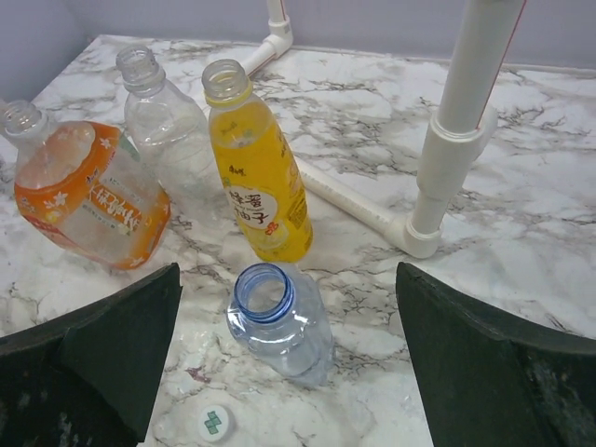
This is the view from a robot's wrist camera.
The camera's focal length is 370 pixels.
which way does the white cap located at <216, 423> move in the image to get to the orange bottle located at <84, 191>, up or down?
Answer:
up
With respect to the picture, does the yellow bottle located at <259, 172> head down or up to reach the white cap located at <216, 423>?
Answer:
down
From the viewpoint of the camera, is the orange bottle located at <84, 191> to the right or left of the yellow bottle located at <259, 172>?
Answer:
left
